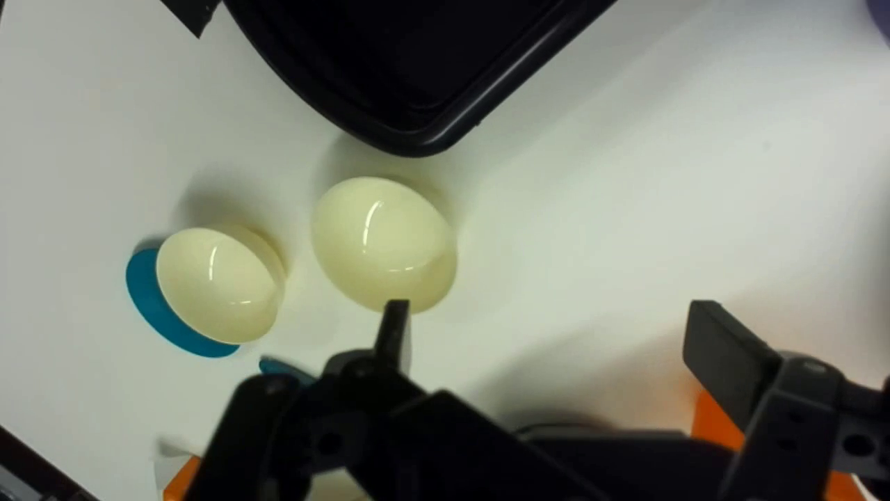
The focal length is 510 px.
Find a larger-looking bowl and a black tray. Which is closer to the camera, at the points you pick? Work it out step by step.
Larger-looking bowl: pixel (382, 243), depth ≈ 30.4 cm
Black tray: pixel (416, 131), depth ≈ 23.5 cm
Compare the depths: 23.5 < 30.4
Answer: black tray
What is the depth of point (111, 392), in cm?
49.3
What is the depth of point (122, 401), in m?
0.50
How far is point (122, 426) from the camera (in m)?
0.52
